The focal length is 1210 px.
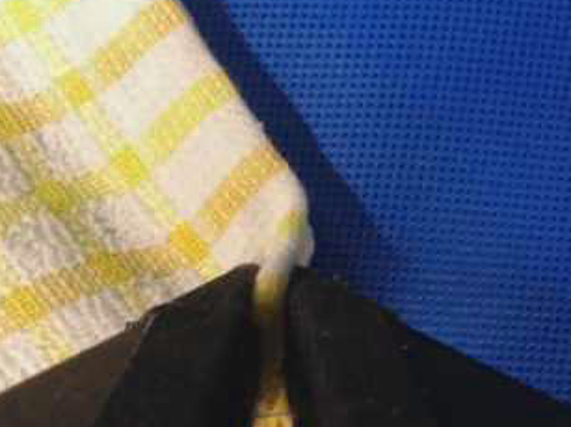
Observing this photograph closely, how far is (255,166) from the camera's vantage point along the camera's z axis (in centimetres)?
17.7

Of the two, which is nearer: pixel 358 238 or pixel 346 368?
pixel 346 368

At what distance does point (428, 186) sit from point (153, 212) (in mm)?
41

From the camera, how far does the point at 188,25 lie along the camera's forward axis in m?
0.18

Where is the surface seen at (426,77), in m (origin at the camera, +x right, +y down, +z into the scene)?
(0.021, -0.020, 0.179)

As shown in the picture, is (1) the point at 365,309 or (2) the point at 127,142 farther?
(2) the point at 127,142

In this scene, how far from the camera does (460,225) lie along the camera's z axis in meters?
0.18

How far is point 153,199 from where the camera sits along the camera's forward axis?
0.596 ft

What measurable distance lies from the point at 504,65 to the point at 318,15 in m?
0.03

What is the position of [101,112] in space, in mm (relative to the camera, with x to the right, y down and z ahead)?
(-28, -15, 184)

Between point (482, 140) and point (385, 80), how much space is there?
1.7cm

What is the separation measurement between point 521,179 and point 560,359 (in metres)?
0.03

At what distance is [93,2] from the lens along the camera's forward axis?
0.607ft

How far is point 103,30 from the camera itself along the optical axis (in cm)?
18.5

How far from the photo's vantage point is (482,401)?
0.10 metres

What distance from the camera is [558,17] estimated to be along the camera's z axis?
0.588 ft

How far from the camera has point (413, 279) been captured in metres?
0.17

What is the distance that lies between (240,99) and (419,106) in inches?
1.04

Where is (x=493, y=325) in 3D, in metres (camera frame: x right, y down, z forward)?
(0.030, 0.016, 0.173)

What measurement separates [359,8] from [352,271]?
0.130 ft

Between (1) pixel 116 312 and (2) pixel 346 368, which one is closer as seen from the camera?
(2) pixel 346 368
